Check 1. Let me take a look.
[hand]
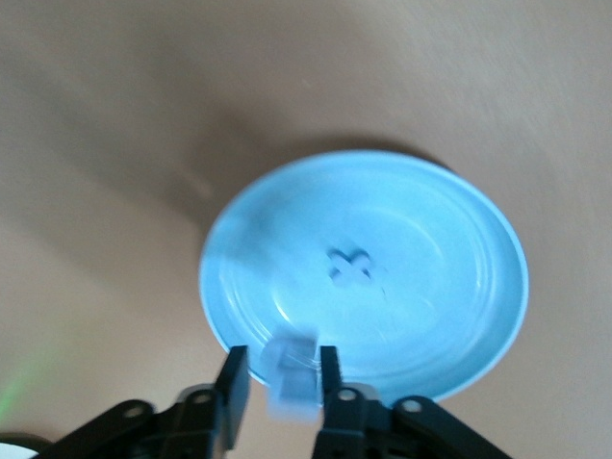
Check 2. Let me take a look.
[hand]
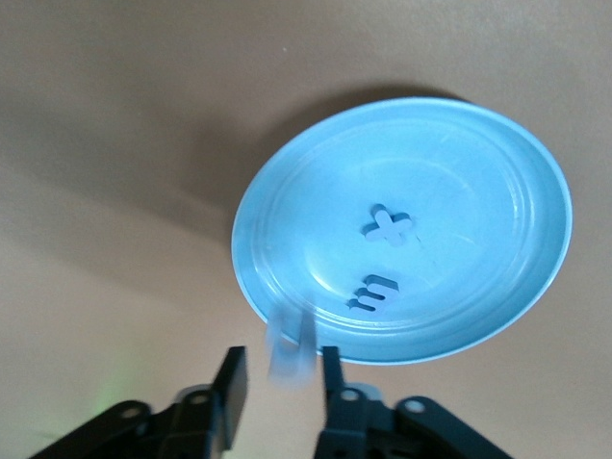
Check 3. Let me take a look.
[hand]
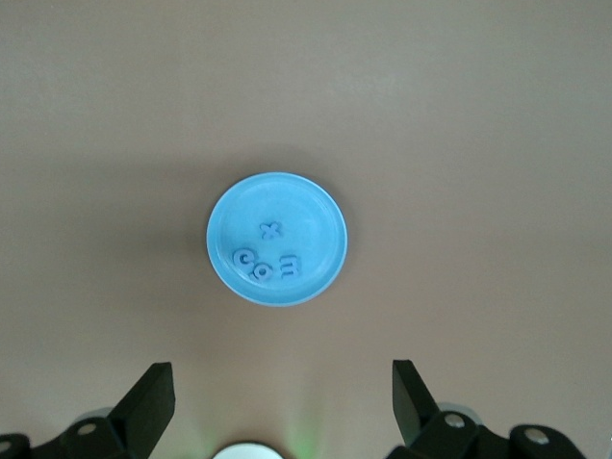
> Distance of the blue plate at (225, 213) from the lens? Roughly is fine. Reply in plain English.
Roughly 0.52 metres.
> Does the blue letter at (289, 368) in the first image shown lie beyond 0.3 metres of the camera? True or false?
false
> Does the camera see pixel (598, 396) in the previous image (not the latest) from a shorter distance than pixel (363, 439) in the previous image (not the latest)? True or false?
false
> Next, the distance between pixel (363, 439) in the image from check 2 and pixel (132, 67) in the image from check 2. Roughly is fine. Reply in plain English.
I get 0.20 metres.
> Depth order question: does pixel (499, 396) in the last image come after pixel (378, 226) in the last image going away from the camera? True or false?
true
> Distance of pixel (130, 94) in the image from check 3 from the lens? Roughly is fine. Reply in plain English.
Roughly 0.49 metres.
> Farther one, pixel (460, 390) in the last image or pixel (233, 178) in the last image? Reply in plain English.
Farther: pixel (460, 390) in the last image
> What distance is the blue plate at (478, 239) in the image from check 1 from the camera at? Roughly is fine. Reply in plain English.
Around 0.21 metres.
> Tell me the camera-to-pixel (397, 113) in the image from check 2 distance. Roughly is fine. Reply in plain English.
I'd estimate 0.18 metres.
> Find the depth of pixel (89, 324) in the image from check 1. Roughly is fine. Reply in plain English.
0.30 metres from the camera.
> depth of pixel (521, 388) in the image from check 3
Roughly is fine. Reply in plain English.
It's about 0.64 metres away.
